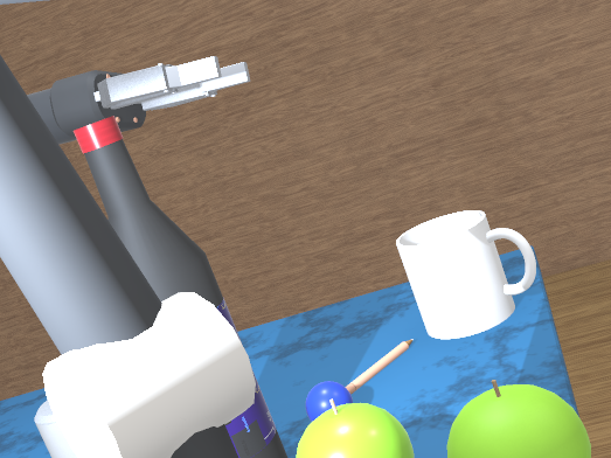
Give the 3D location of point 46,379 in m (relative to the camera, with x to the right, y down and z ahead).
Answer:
(-0.108, 0.062, 0.363)

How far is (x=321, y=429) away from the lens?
0.559 meters

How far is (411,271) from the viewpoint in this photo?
81.9 centimetres

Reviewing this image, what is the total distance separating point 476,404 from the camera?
0.506 metres

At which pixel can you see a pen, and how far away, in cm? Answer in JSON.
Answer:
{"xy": [377, 366], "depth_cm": 79.9}

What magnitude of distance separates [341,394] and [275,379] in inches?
7.34

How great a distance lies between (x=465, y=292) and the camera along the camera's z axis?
0.798 meters

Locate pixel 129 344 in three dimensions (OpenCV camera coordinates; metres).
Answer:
(-0.071, 0.046, 0.351)

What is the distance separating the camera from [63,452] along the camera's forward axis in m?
0.620

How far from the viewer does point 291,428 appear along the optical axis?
754mm

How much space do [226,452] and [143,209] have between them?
0.278 meters

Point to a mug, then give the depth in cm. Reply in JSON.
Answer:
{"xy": [462, 273], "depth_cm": 79.4}

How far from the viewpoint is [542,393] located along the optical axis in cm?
49.9

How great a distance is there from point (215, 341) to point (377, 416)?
0.231m

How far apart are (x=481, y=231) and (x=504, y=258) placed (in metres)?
0.199

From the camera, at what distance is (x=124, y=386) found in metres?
0.336
